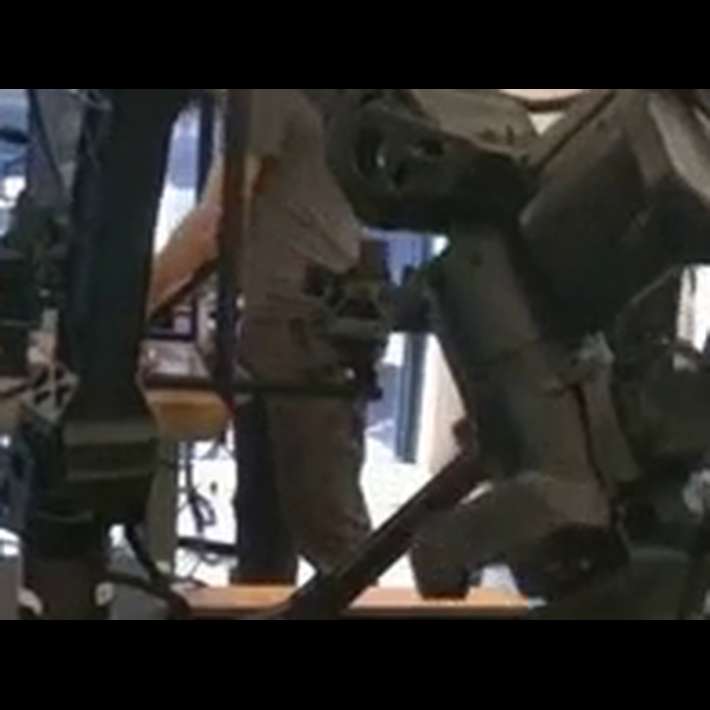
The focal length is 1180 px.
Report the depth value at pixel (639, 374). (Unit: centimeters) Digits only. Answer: 40.4
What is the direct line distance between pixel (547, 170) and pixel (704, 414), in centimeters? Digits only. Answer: 10.1
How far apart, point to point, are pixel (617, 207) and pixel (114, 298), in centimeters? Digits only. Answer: 35.4
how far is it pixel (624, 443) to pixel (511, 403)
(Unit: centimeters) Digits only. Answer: 4.1
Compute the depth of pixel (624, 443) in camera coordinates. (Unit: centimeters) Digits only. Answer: 39.7
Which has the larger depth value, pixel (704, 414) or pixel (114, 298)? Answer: pixel (114, 298)
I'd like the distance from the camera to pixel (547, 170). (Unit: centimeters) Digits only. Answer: 42.0
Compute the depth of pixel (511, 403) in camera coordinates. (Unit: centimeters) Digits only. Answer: 40.7
